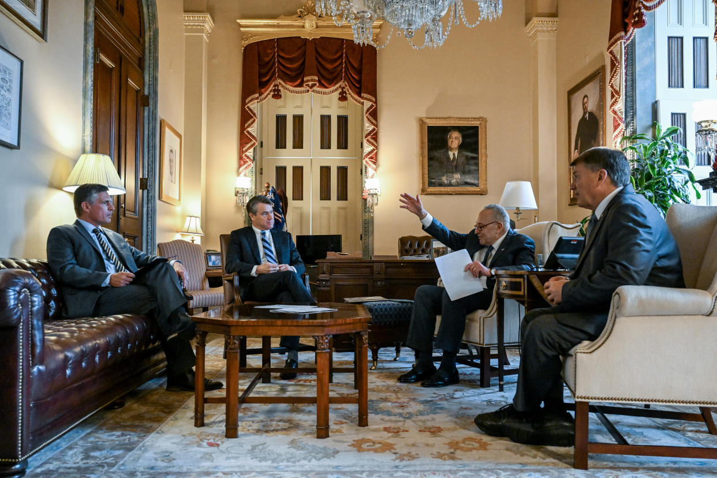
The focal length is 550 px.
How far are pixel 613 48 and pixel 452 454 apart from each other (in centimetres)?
515

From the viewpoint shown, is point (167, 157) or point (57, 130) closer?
point (57, 130)

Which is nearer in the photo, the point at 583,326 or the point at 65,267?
the point at 583,326

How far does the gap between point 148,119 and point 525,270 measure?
15.9 ft

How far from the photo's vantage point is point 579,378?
2053mm

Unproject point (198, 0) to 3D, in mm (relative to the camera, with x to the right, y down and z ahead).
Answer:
(-2262, -3383, 7852)

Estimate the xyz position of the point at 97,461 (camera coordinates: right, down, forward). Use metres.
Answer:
(-0.97, 0.82, 2.05)

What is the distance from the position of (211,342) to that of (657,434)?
4.30 m

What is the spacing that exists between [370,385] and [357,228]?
217 inches

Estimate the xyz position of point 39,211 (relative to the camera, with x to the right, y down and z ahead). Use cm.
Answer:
(-231, -20, 402)

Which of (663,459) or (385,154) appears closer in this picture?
(663,459)

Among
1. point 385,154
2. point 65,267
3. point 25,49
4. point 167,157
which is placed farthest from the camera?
point 385,154

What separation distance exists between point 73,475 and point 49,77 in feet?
10.8

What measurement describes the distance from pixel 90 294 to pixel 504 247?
2.50 meters

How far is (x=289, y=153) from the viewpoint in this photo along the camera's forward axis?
8.91 m

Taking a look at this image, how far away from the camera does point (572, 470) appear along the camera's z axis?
198 cm

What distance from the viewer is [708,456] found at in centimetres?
196

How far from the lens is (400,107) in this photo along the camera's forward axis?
26.9ft

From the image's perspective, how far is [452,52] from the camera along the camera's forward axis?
827 cm

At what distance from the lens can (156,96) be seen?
6434 mm

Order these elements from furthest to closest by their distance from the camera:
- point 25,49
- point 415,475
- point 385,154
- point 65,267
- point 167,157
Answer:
point 385,154
point 167,157
point 25,49
point 65,267
point 415,475

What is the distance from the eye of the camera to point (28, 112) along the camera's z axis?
385 cm

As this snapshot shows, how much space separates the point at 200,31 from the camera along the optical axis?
7.82 m
